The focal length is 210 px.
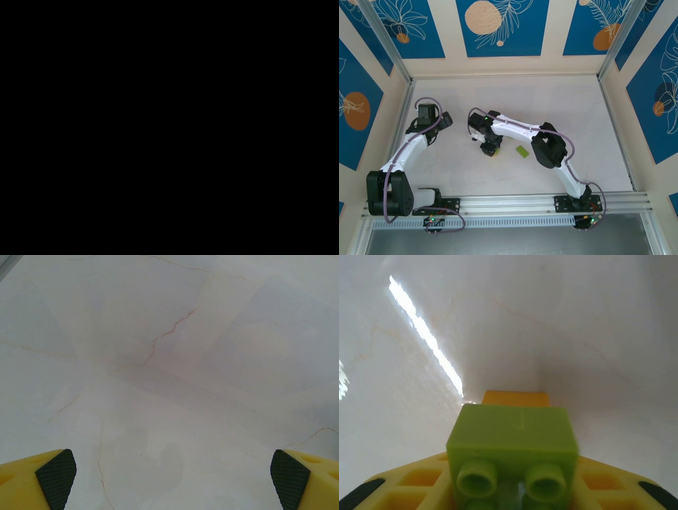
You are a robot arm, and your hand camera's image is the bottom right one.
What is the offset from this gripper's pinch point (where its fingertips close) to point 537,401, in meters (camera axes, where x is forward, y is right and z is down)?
(0.005, 0.013, -0.025)

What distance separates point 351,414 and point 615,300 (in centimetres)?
14.9

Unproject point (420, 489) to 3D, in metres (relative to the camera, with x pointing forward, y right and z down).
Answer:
(0.059, -0.025, 0.030)

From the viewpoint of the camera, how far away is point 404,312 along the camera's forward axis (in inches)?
3.65

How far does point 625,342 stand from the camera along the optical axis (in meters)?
0.092

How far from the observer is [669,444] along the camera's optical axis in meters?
0.115

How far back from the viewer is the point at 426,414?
11.7cm

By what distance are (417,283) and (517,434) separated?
0.075 m

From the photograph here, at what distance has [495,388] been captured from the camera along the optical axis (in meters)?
0.107

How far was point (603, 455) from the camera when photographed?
0.122 meters

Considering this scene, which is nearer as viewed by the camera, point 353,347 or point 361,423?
point 353,347

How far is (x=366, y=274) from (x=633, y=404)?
138mm

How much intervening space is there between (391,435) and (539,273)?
12.1cm

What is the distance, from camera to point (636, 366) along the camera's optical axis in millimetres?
97

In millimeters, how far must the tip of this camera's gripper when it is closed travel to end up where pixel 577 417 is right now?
43

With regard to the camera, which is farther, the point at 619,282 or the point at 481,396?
the point at 481,396

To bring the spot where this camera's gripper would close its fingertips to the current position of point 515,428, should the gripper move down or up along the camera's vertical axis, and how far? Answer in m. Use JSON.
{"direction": "up", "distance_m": 0.020}

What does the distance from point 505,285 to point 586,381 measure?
5.8 centimetres

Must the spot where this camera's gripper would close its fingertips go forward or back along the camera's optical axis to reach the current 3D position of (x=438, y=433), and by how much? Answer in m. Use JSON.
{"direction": "forward", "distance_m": 0.029}

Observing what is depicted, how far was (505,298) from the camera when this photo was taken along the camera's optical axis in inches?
3.45

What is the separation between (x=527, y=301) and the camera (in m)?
0.088

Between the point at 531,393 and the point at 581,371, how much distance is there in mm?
27

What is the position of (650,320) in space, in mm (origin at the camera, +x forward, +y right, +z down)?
(88, 61, -26)

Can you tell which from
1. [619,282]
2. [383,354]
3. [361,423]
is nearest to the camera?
[619,282]

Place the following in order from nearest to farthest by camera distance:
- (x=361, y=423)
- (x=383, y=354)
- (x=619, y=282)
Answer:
(x=619, y=282) → (x=383, y=354) → (x=361, y=423)

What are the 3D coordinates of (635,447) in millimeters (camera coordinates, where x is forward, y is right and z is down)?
(118, 73, 37)
